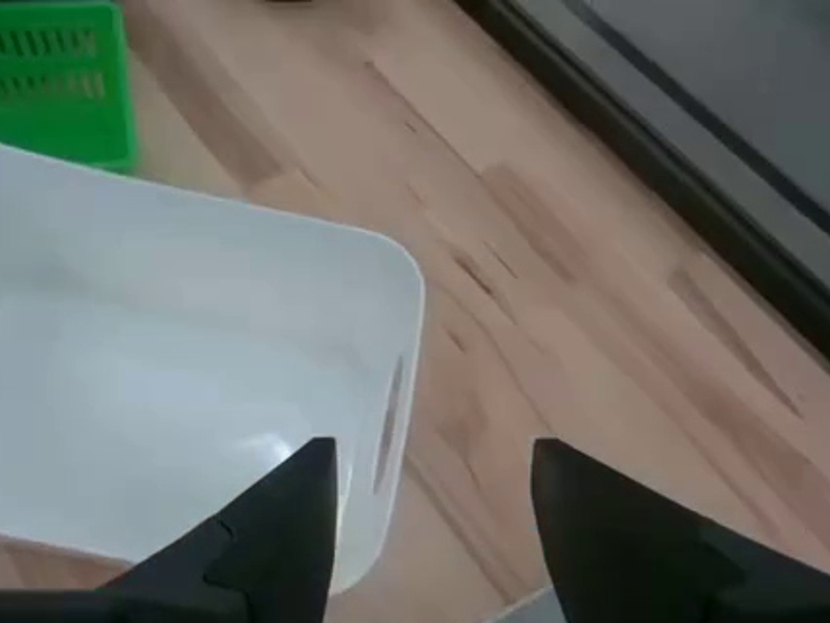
> Distance from the end of the fingers to the white bin at x=240, y=233, please. I need it in millimeters.
165 millimeters
